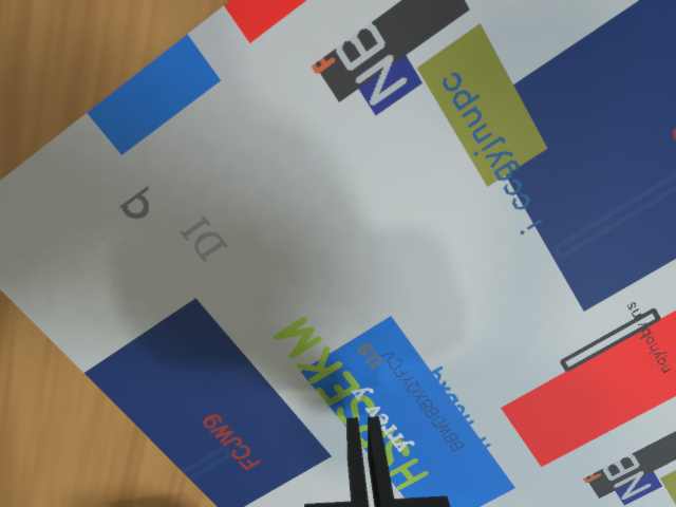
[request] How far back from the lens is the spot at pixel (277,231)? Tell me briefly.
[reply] From where the picture was taken, the spot at pixel (277,231) is about 14.2cm away.
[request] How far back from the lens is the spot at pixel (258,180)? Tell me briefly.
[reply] From where the picture was taken, the spot at pixel (258,180) is about 13.7cm away.
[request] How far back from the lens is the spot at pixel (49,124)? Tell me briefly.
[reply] From where the picture was taken, the spot at pixel (49,124) is about 13.1cm away.
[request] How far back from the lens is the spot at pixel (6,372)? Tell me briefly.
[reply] From where the picture was taken, the spot at pixel (6,372) is about 15.5cm away.
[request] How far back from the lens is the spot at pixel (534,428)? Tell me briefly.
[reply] From where the picture was taken, the spot at pixel (534,428) is about 16.6cm away.
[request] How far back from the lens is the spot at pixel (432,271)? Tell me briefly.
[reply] From where the picture was taken, the spot at pixel (432,271) is about 14.7cm away.
